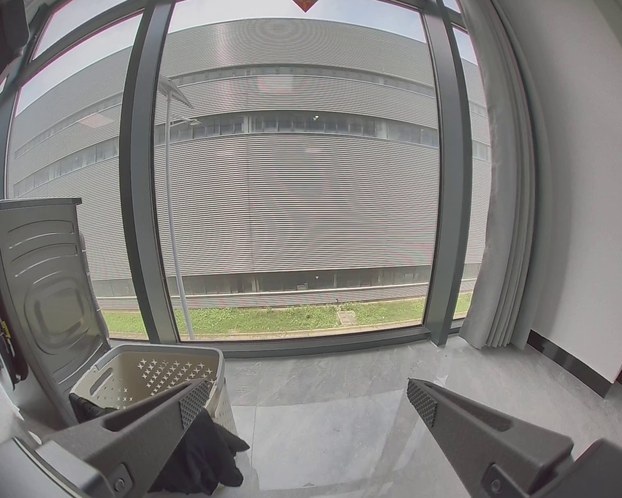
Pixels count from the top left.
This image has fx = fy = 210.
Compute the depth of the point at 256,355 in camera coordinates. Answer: That's 0.959 metres.
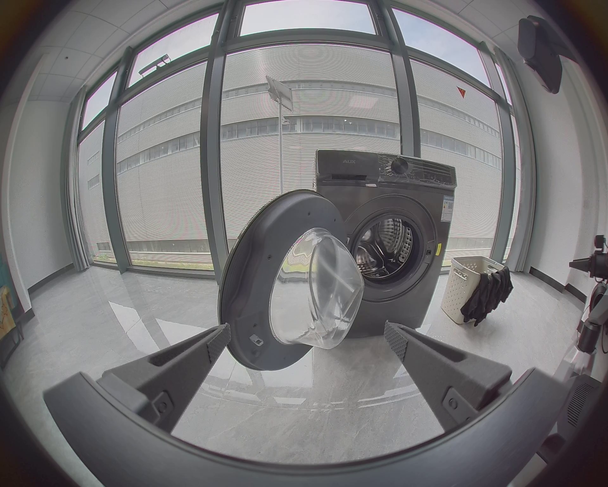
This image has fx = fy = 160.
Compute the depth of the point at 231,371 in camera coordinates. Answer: That's 0.561 metres.
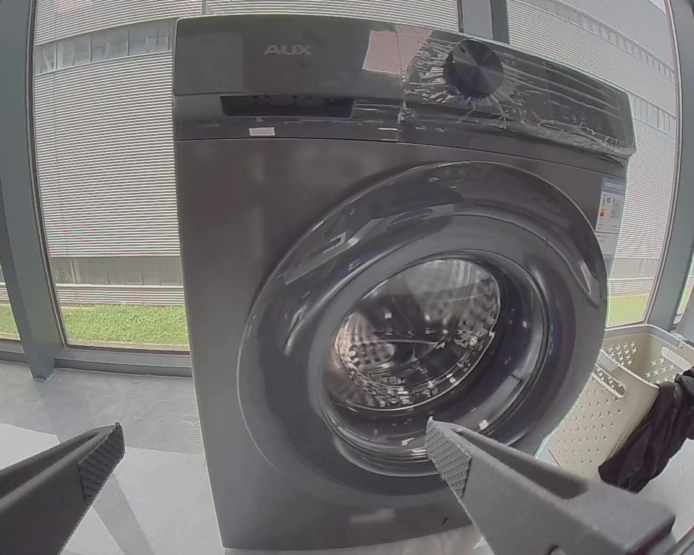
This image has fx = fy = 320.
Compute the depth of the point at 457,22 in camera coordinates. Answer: That's 0.868 metres.
